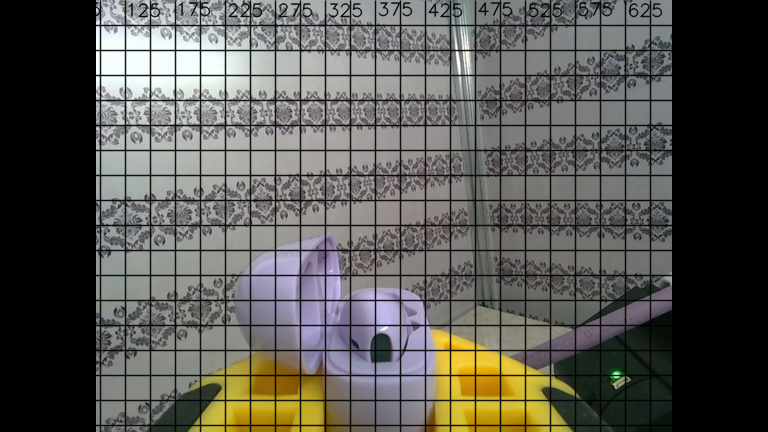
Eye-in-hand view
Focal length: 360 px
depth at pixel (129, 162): 44.6 centimetres.
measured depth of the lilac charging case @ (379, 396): 5.5 centimetres.
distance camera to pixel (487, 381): 7.0 centimetres.
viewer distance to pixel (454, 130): 83.8 centimetres.
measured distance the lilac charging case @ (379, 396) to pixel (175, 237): 50.6 centimetres.
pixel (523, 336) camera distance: 68.8 centimetres.
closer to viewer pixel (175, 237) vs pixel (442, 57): Pixel (175, 237).
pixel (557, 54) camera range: 67.6 centimetres.
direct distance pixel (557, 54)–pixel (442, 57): 24.2 centimetres.
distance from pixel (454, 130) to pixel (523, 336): 47.4 centimetres.
